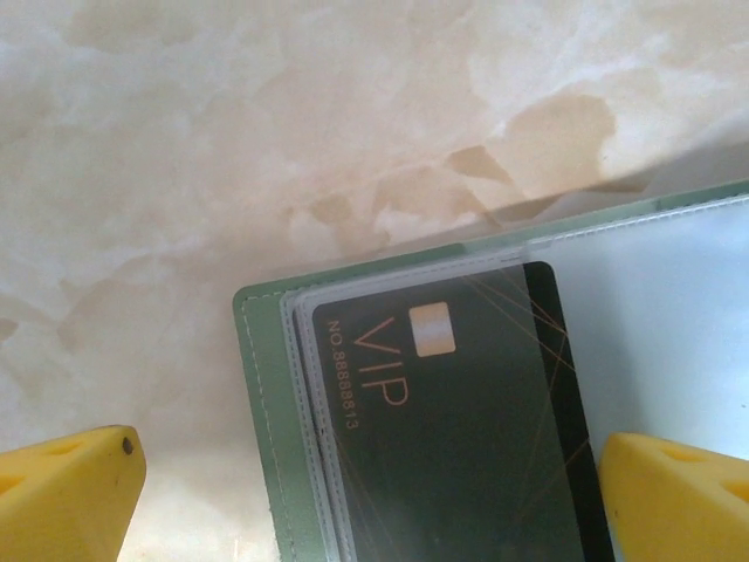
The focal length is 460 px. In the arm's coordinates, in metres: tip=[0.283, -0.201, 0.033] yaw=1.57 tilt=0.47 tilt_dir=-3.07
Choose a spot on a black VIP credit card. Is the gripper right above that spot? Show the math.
Black VIP credit card: pixel (448, 379)
Spot straight below the gripper: (371, 443)
Offset right in the picture ≈ 0.017 m
Offset up in the picture ≈ 0.014 m
Picture right, in the arm's axes = (cos(yaw), sin(yaw)) = (cos(1.57), sin(1.57)) = (0.001, 1.000)
Picture up, in the arm's axes = (-sin(yaw), cos(yaw)) = (-1.000, 0.001)
Move = offset right × picture right + offset up × picture up = 0.017 × (0.001, 1.000) + 0.014 × (-1.000, 0.001) = (-0.014, 0.017) m
Target = tip + move = (0.283, -0.201) + (-0.014, 0.017) = (0.269, -0.184) m
Length of the move = √((-0.014)² + 0.017²) = 0.022 m
Lined up (within 0.02 m)? 0.022 ≥ 0.02, so no
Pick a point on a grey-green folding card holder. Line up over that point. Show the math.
Grey-green folding card holder: pixel (593, 301)
Spot straight below the gripper: (371, 443)
Offset right in the picture ≈ 0.048 m
Offset up in the picture ≈ 0.031 m
Picture right, in the arm's axes = (cos(yaw), sin(yaw)) = (cos(1.57), sin(1.57)) = (0.001, 1.000)
Picture up, in the arm's axes = (-sin(yaw), cos(yaw)) = (-1.000, 0.001)
Move = offset right × picture right + offset up × picture up = 0.048 × (0.001, 1.000) + 0.031 × (-1.000, 0.001) = (-0.031, 0.048) m
Target = tip + move = (0.283, -0.201) + (-0.031, 0.048) = (0.252, -0.153) m
Length of the move = √((-0.031)² + 0.048²) = 0.057 m
Lined up already (within 0.02 m)? 0.057 ≥ 0.02, so no
